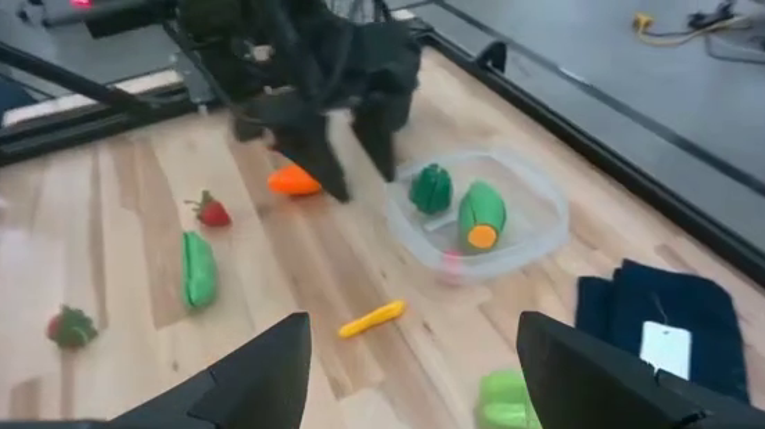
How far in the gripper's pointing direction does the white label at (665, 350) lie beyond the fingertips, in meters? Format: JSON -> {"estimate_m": 0.228}
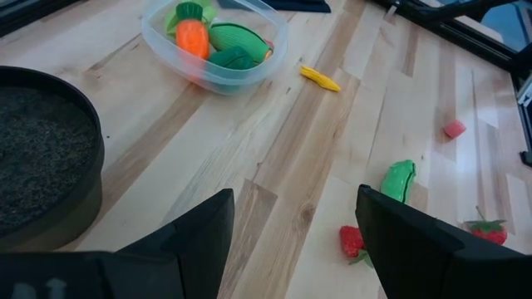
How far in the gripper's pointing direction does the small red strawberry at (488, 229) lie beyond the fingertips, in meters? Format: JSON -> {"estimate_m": 0.171}
